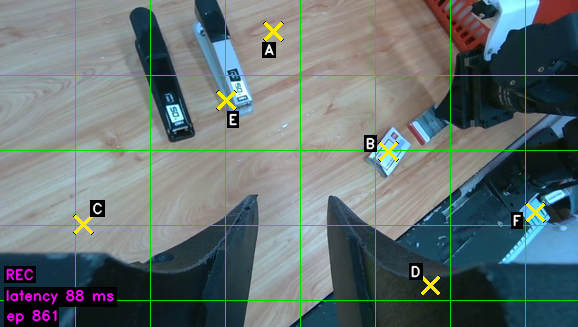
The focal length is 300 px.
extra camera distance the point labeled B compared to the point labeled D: 379 millimetres
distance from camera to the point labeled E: 383 millimetres
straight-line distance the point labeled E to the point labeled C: 214 millimetres
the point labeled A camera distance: 442 millimetres
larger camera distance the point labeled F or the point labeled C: the point labeled F
